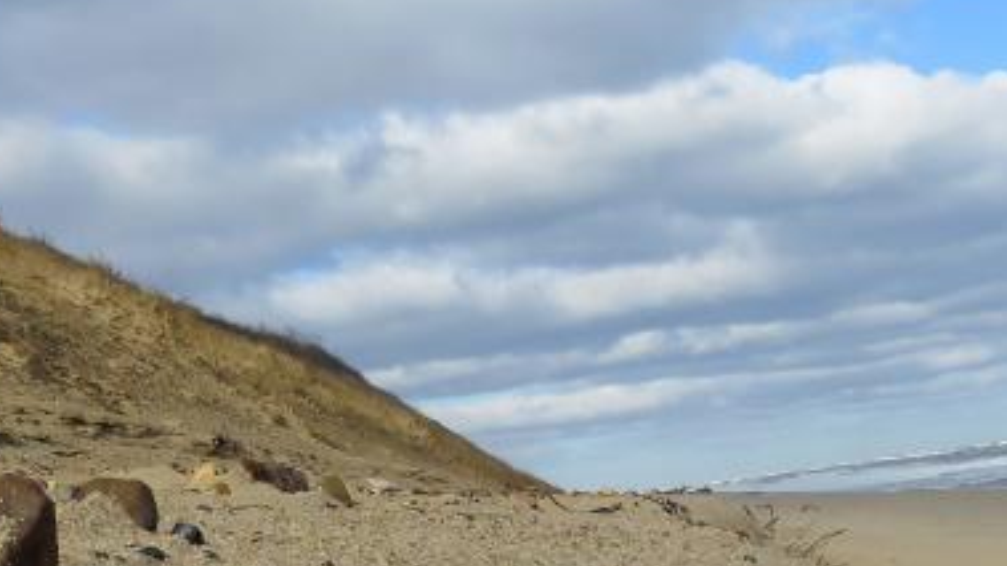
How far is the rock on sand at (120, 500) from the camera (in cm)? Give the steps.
Endpoints: (71, 486), (161, 524)
Physical size ≈ 34.5 cm
Apparent size = sqrt((161 - 71)^2 + (524 - 486)^2) = 98 px
Focal length ≈ 1600 px
Depth = focal length * physical size / apparent size = 1600 * 34.5 / 98 = 563.3 cm
